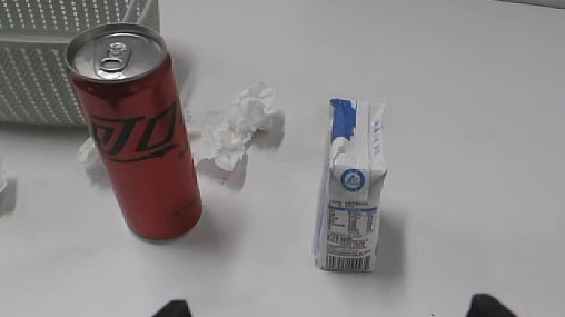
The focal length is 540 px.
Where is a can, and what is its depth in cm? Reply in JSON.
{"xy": [119, 62], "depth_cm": 29.7}
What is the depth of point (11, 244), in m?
0.385
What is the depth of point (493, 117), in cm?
51.0
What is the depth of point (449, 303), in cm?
37.8
